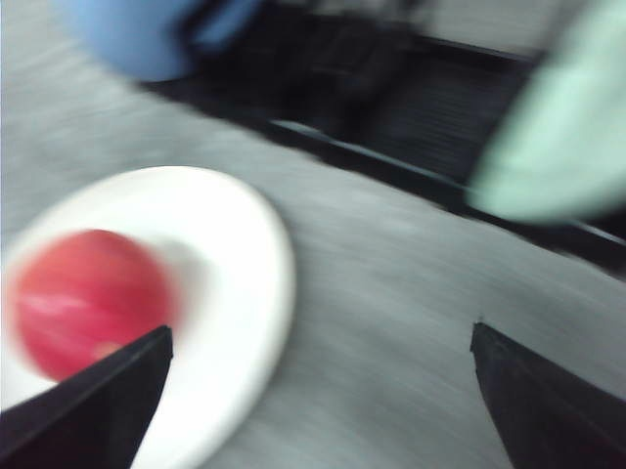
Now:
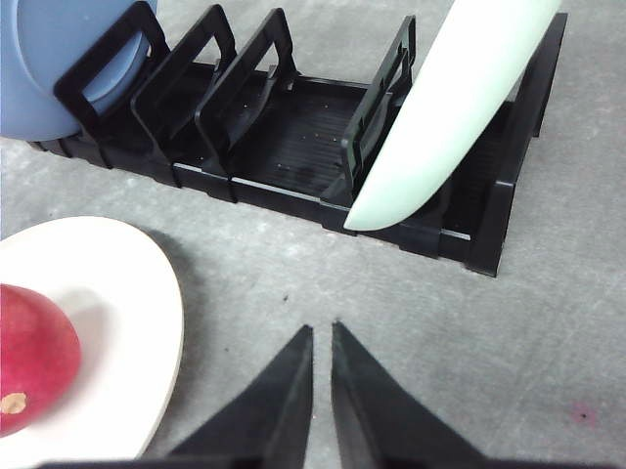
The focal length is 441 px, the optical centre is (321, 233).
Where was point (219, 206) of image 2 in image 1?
[328, 171]
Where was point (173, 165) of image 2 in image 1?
[284, 123]
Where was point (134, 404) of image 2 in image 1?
[236, 367]
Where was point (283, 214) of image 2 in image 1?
[396, 188]
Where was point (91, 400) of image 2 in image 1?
[190, 355]
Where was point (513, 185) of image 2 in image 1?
out of view
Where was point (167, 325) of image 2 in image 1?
[274, 292]
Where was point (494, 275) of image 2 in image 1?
out of view
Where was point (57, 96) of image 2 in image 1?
[174, 35]
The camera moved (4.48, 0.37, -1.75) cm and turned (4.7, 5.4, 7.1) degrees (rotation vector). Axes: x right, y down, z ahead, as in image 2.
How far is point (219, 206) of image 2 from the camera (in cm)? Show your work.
Match in image 1: (328, 171)
Lens distortion: small
Without the rotation = (328, 171) rotated by (-4.7, -5.4, -7.1) degrees = (281, 210)
Disparity in x = 281 - 219 = 62 px
Pixels from centre = 281 - 321 = -40 px
Depth = (focal length * move right - pixels from centre * move ahead) / disparity = (441 * 4.48 - (-40) * (-1.75)) / 62 = (1975.68 - 70) / 62 = 1905.68 / 62 = 30.7 cm
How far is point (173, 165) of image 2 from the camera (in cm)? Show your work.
Match in image 1: (284, 123)
Lens distortion: small
Without the rotation = (284, 123) rotated by (-4.7, -5.4, -7.1) degrees = (232, 167)
Disparity in x = 232 - 173 = 59 px
Pixels from centre = 232 - 321 = -89 px
Depth = (focal length * move right - pixels from centre * move ahead) / disparity = (441 * 4.48 - (-89) * (-1.75)) / 59 = (1975.68 - 155.75) / 59 = 1819.93 / 59 = 30.8 cm
